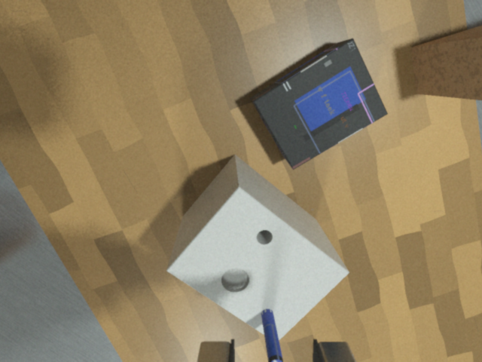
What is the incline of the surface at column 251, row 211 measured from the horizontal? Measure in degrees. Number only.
0
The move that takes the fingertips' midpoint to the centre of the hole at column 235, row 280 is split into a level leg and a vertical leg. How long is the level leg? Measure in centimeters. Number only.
2.3
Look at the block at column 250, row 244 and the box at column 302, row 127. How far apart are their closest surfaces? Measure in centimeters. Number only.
2.2
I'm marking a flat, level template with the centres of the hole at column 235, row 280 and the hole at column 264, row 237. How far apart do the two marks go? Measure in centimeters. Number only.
3.3
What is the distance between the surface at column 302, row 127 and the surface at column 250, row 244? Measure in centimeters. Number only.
8.4
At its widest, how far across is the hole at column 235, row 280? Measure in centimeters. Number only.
1.7
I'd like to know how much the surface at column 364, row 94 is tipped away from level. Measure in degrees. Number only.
0
